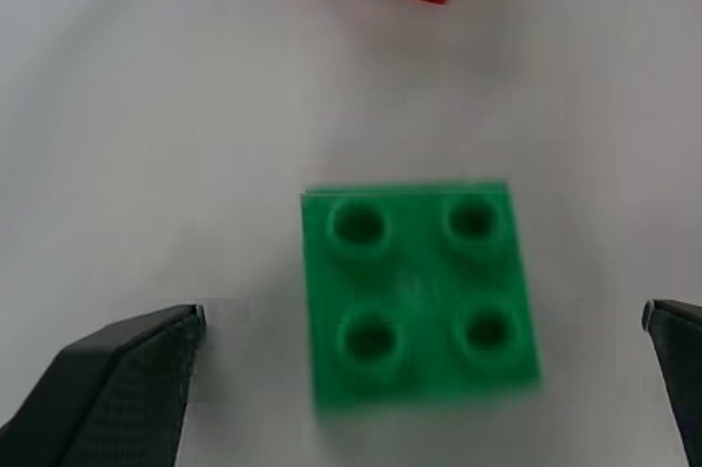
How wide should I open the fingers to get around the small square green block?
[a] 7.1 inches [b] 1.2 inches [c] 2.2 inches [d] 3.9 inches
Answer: [b]
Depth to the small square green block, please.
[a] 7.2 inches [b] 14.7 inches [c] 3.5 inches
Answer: [c]
